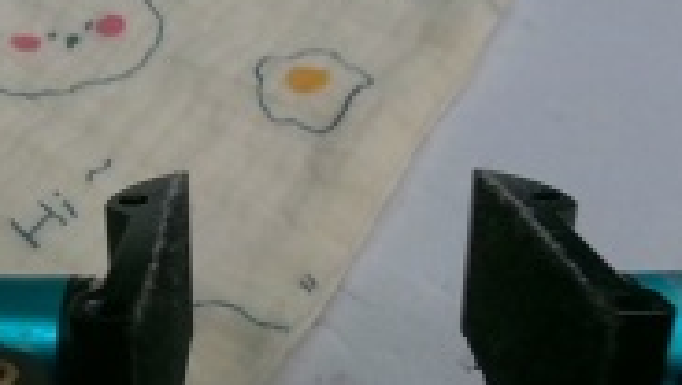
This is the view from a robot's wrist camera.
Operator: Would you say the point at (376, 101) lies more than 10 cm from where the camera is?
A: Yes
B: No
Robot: A
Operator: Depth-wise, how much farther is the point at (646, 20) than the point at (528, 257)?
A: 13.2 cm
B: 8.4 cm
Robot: A
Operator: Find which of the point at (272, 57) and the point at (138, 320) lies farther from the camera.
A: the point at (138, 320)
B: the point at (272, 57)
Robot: B
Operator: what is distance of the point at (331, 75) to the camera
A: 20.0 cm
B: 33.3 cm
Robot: A
